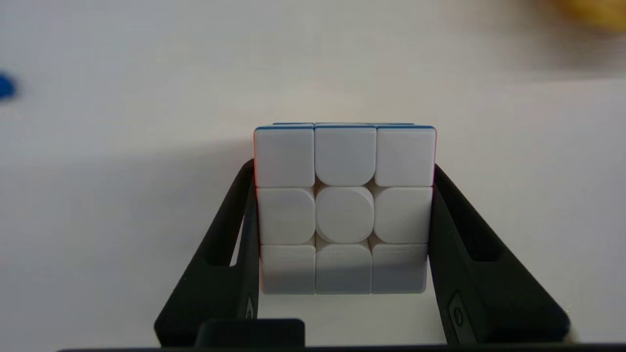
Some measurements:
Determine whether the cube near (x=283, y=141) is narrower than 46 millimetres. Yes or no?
Yes.
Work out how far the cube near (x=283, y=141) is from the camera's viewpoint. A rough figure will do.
4 inches.
